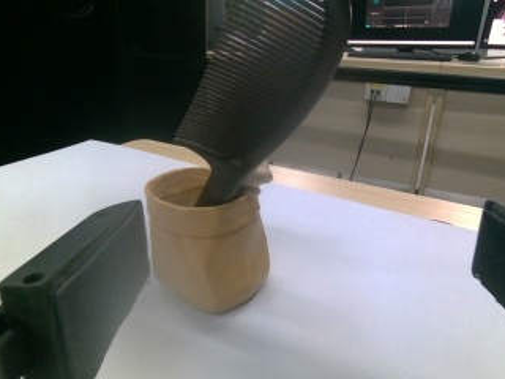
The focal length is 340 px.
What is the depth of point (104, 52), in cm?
115.7
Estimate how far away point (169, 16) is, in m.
1.217
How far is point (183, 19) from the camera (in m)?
1.238
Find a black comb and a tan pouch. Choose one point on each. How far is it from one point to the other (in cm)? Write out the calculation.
Black comb: pixel (283, 40), depth ≈ 14.4 cm
Tan pouch: pixel (210, 259), depth ≈ 21.1 cm
Difference across the image ≈ 11.5 cm
Depth difference = 21.1 - 14.4 = 6.7 cm
Total distance = √(difference across the image² + depth difference²) = √(11.5² + 6.7²) = 13.3 cm
